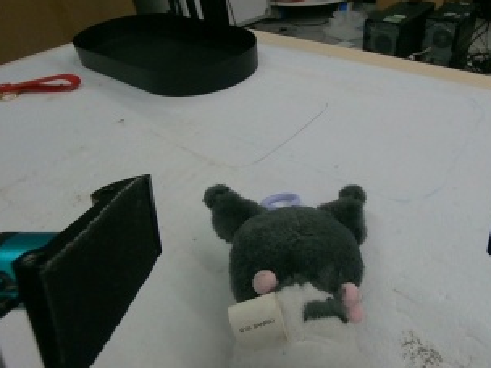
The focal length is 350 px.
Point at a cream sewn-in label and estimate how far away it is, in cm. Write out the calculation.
Pixel: (255, 317)
Opposite edges: (233, 332), (281, 316)
Size in pixels = sqrt((281 - 233)^2 + (332 - 316)^2) = 51 px
Physical size ≈ 1.7 cm
Distance from the camera = focal length * physical size / size in pixels = 350 * 1.7 / 51 = 11.7 cm
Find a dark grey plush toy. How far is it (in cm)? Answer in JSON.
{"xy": [299, 242], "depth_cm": 15.2}
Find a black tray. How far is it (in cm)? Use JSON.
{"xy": [180, 57], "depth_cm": 47.8}
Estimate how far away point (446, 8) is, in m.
1.59
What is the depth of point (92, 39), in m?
0.52
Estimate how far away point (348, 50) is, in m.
0.50
